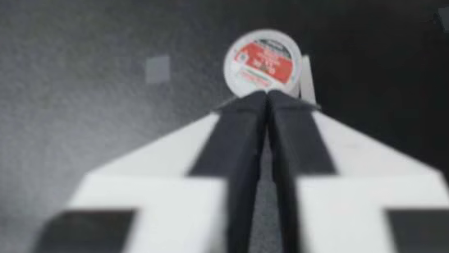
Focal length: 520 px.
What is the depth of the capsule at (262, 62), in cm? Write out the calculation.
True size ≈ 4.9 cm
Opposite edges: (224, 62), (301, 63)
Size in the image = √((301 − 224)² + (63 − 62)²) = 77 px
Distance from the camera = focal length × true size / size in the image = 520 × 4.9 / 77 = 33.1 cm
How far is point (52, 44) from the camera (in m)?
0.413
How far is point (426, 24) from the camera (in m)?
0.366
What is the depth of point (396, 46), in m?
0.362
